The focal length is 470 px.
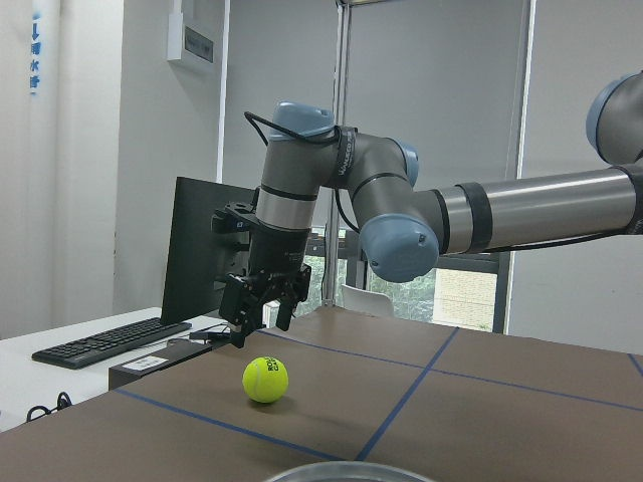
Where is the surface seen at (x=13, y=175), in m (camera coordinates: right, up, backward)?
(-1.578, 0.347, -2.381)

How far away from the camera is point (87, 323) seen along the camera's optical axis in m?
1.48

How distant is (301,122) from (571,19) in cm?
219.8

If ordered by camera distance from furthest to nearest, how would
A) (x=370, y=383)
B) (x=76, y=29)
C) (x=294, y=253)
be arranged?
1. (x=76, y=29)
2. (x=370, y=383)
3. (x=294, y=253)

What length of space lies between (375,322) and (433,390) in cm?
45.4

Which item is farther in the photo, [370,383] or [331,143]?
[370,383]

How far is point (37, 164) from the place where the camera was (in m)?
2.32

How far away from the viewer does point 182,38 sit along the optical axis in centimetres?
247.3

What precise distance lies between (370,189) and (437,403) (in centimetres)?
41.1

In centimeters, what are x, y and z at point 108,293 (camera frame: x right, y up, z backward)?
(-103.3, -24.6, -225.5)

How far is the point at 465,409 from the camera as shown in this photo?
0.73m

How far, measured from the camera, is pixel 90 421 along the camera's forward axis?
0.61m

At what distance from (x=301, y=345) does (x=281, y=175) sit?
0.55 m

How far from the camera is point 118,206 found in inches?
87.81

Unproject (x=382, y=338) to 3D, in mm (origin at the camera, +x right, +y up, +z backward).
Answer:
(144, -227, -1103)

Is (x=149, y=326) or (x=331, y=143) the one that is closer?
(x=331, y=143)

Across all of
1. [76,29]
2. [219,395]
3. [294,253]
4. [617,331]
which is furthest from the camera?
[76,29]

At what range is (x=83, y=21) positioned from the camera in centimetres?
225.8

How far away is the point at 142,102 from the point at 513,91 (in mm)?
1843

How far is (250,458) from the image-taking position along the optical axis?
551mm

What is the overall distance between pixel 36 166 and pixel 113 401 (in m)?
2.08

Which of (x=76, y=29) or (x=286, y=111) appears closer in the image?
(x=286, y=111)

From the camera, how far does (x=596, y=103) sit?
2.166 ft
